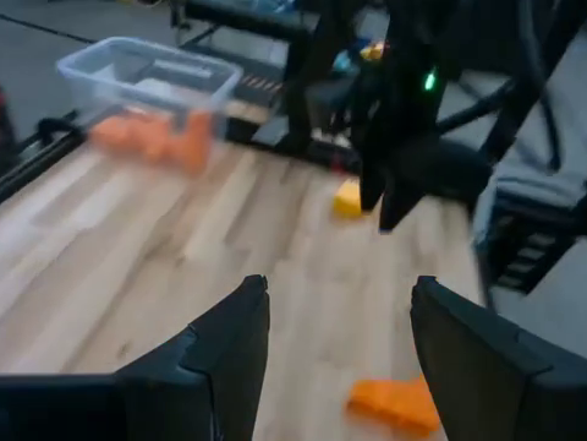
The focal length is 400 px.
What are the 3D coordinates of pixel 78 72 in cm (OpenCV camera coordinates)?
(-32.6, -22.4, 61.1)

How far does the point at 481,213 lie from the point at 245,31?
0.76m

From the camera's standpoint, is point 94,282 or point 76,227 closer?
point 94,282

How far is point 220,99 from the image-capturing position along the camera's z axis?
25.46 inches

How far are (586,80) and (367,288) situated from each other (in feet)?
18.78

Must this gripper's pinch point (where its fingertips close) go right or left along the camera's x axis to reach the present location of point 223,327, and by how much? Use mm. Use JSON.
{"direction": "left", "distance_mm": 27}

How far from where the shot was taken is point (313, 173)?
2.549 ft

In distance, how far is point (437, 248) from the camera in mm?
669

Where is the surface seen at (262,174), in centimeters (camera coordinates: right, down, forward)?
(-5.8, -8.5, 74.4)

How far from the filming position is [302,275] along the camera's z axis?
0.57 metres

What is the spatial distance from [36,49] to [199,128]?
3.00m

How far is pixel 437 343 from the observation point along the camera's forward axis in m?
0.09

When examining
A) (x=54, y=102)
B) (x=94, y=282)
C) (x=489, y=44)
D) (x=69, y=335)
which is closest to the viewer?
(x=489, y=44)

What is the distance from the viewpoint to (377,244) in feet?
2.14

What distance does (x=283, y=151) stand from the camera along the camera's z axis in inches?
31.81

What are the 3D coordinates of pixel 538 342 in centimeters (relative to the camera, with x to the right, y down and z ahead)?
(4.3, 2.1, 6.8)

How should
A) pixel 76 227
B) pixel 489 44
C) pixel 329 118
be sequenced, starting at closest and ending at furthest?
pixel 489 44, pixel 329 118, pixel 76 227

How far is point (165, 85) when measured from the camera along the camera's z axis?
0.79 meters

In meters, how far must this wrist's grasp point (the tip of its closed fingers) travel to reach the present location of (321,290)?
0.46

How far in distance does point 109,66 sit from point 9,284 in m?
0.43

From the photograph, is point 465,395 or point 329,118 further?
point 329,118

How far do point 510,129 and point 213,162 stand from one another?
0.53m

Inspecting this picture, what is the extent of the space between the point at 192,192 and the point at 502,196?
2.002 feet

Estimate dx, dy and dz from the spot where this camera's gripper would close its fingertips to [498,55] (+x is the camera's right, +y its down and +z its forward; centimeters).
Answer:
(11.3, -12.1, 13.0)

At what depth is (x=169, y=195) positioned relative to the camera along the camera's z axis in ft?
2.16

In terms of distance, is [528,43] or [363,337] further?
[363,337]

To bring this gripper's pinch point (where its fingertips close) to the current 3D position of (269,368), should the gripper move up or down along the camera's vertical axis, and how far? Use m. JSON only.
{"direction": "down", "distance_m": 0.150}
